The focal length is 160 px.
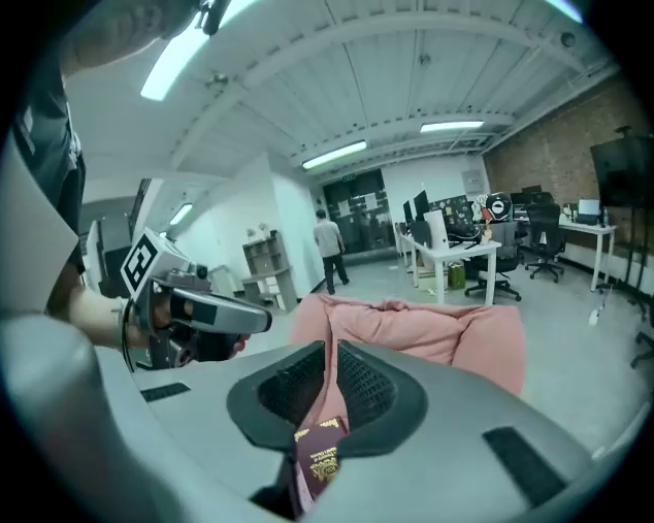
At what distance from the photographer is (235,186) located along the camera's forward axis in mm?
2907

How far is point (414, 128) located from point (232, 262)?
481.5cm

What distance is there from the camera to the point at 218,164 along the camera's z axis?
2.41m

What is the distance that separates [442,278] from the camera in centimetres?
114.5

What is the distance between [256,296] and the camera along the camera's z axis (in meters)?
2.99

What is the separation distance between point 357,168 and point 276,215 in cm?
274.2

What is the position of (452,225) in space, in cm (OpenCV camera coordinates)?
(106.1, -31.2, 109.6)

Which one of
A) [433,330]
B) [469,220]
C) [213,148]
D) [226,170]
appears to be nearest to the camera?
[433,330]

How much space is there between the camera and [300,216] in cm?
334.0

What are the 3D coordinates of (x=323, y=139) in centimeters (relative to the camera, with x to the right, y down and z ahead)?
(-8.2, -243.1, 266.9)

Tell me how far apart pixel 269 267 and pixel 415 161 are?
4920 mm

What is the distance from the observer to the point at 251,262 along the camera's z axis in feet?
10.07

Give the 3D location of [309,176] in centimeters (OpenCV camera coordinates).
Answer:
(-47.7, -234.8, 402.5)

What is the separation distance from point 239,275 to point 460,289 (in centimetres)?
424.5

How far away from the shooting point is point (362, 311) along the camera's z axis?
435mm

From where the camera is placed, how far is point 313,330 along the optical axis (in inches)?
20.10

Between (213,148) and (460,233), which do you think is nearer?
(460,233)

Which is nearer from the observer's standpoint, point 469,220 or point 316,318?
point 316,318

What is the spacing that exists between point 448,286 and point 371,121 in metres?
3.14

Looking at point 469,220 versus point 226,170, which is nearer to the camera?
point 469,220

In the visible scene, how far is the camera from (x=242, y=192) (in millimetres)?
2866

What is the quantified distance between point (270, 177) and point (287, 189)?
47.0 cm

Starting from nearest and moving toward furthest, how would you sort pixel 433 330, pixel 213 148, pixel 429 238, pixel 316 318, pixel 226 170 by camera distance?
pixel 433 330 → pixel 316 318 → pixel 429 238 → pixel 213 148 → pixel 226 170
